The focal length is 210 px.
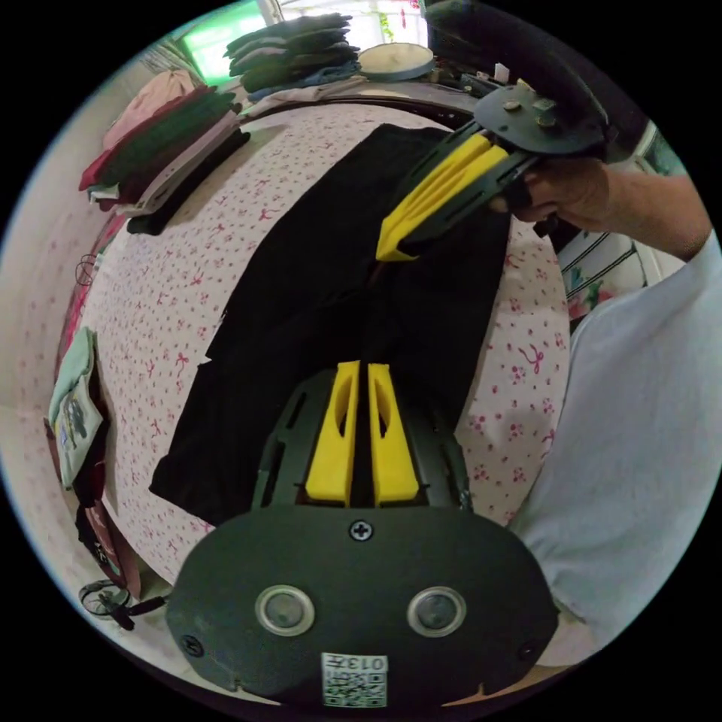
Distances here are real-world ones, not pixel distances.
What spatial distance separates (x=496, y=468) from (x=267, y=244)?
1.454ft

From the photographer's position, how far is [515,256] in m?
0.249

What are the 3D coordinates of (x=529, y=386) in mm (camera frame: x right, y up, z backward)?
(216, -26, -226)

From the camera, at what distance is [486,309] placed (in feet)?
0.725

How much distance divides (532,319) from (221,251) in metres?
0.522

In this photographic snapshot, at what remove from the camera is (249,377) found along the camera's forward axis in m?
0.229

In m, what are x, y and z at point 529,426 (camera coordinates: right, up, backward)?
(0.214, -0.079, -0.220)

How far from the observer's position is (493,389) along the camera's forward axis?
0.231m

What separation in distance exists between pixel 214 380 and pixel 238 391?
0.050m

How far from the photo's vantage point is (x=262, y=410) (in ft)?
0.708

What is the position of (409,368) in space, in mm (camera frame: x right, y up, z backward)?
(46, -2, -218)

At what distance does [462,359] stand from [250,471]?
26.2 centimetres

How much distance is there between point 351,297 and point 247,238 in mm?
248

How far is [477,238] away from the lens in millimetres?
244

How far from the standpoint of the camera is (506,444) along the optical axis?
22.0 cm

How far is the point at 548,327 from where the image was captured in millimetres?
233

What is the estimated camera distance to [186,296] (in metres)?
0.294

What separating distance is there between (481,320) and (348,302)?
0.155 metres
